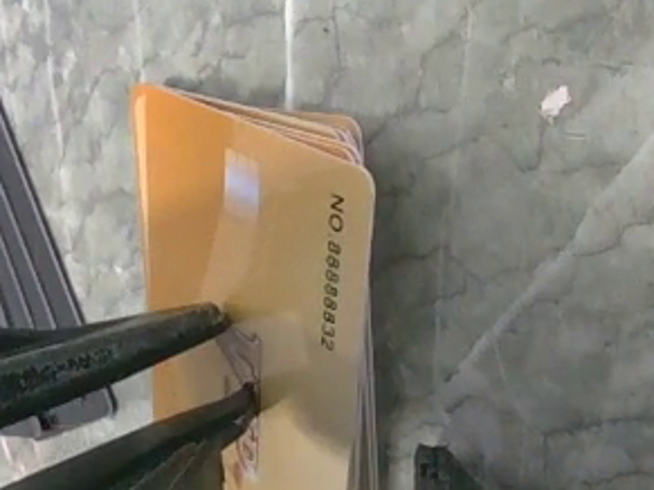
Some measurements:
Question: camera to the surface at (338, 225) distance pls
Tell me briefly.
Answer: 13.9 cm.

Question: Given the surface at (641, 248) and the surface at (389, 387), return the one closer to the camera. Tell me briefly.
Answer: The surface at (641, 248).

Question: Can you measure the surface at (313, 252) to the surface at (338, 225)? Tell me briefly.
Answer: roughly 0.7 cm

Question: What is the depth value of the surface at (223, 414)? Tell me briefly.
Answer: I'd say 16.1 cm.

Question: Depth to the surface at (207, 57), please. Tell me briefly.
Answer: It's about 16.8 cm away.

